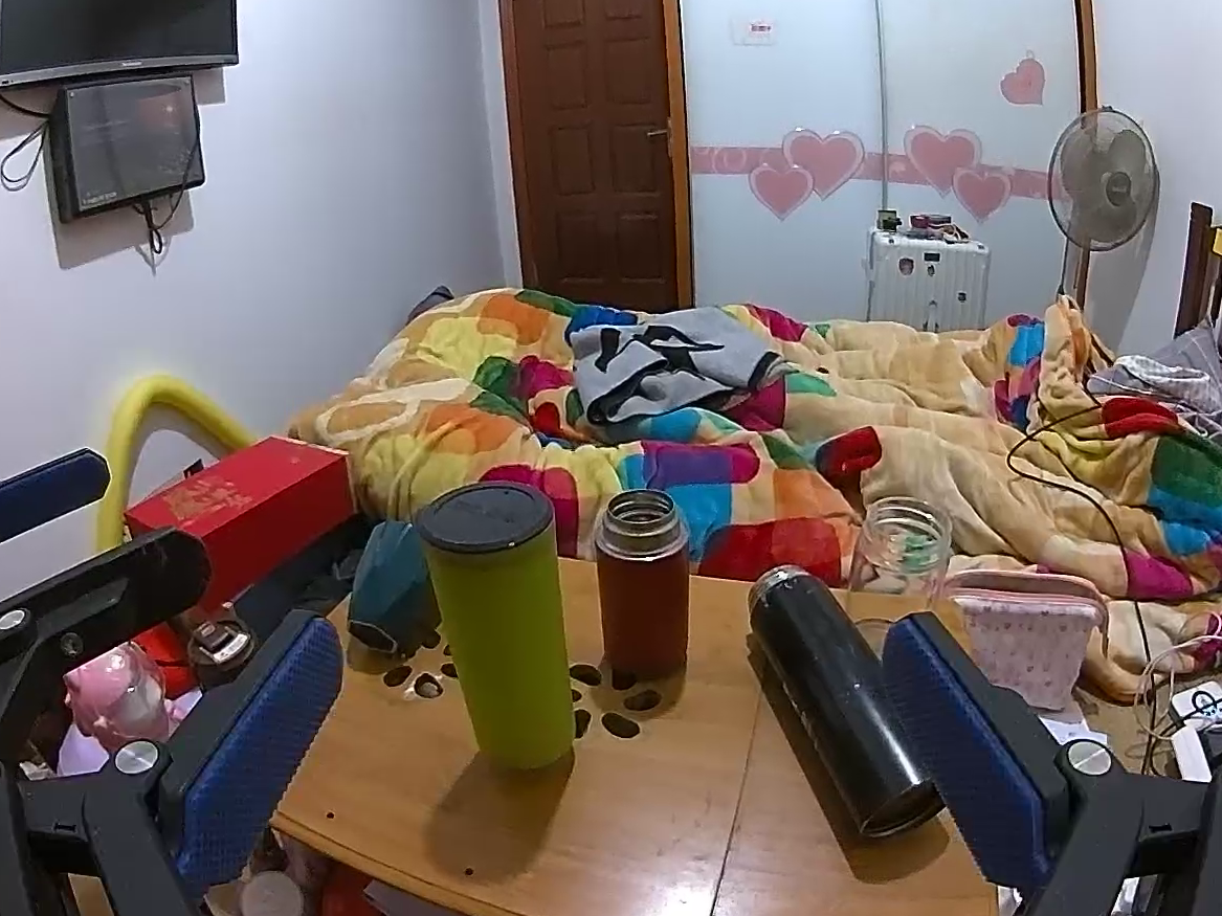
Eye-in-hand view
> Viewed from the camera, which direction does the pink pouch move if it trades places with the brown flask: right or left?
Left
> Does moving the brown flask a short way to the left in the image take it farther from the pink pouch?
Yes
